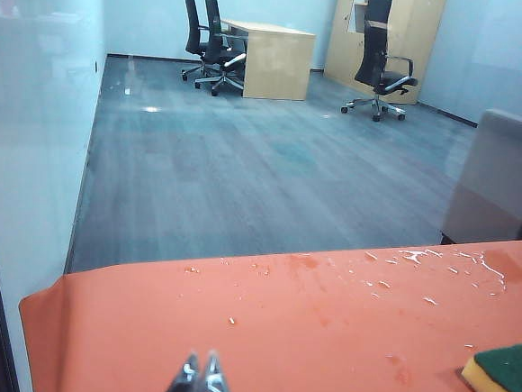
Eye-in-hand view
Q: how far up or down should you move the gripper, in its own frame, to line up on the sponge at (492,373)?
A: 21.0 centimetres down.
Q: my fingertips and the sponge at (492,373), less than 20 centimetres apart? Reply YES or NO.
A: NO.
